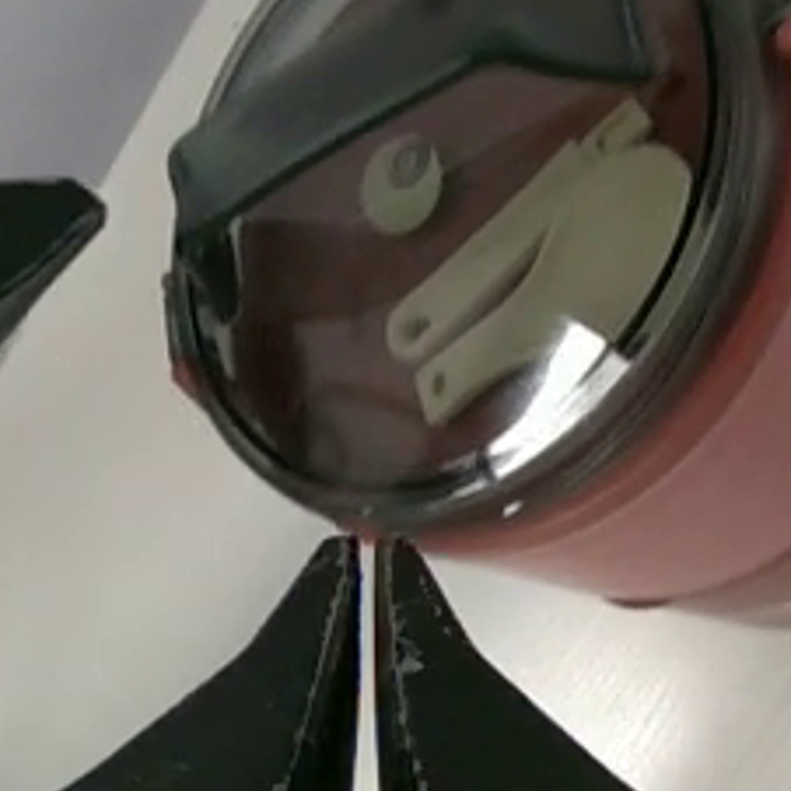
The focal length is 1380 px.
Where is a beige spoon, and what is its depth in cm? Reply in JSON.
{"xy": [614, 236], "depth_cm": 25.2}
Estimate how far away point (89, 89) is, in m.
0.734
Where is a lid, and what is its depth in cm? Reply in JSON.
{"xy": [474, 173], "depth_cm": 28.3}
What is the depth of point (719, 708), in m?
0.396
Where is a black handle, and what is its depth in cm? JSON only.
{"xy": [481, 8], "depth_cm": 23.4}
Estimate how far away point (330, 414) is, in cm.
28.0
